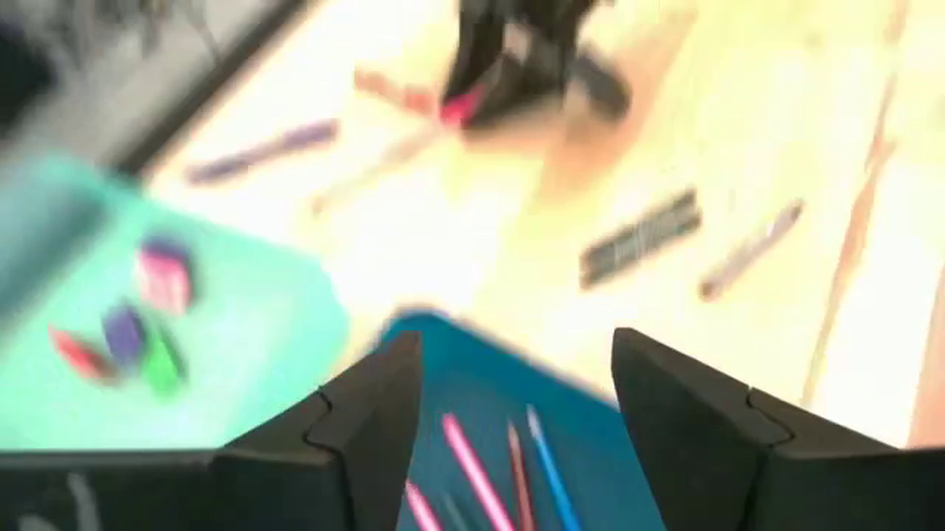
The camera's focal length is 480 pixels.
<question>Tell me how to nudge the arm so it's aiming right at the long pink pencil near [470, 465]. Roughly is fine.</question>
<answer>left 1 cm, down 13 cm</answer>
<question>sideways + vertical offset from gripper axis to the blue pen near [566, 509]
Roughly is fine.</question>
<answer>right 4 cm, down 14 cm</answer>
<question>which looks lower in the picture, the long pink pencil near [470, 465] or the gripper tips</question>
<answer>the long pink pencil near [470, 465]</answer>
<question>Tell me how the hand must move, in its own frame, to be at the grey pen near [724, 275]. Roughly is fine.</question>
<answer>right 14 cm, down 4 cm, forward 17 cm</answer>
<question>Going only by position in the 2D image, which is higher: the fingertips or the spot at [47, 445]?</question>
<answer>the fingertips</answer>
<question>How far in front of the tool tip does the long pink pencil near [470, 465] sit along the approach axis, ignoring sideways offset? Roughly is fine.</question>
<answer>11 cm</answer>
